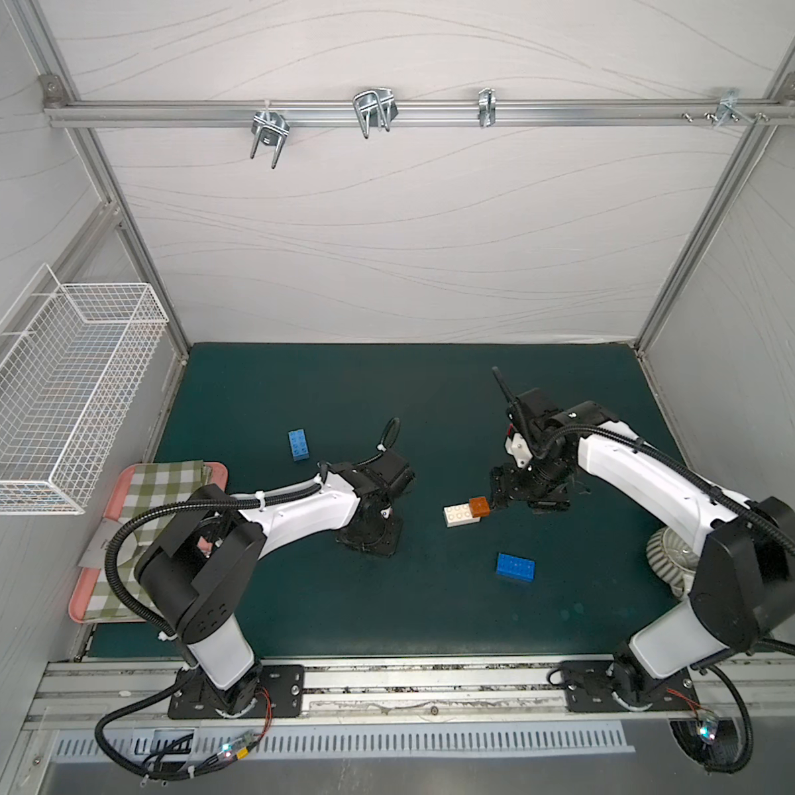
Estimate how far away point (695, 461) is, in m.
1.086
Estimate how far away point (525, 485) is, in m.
0.751
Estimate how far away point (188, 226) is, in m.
1.002
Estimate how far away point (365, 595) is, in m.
0.855
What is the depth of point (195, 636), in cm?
45.6
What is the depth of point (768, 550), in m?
0.489
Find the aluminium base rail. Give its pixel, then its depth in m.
(437, 688), 0.763 m
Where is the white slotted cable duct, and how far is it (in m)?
(588, 736), 0.718 m
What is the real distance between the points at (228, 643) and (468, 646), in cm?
40.2
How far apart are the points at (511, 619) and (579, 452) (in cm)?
38.2
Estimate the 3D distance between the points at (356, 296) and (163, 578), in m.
0.811
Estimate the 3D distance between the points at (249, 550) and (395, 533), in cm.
38.2
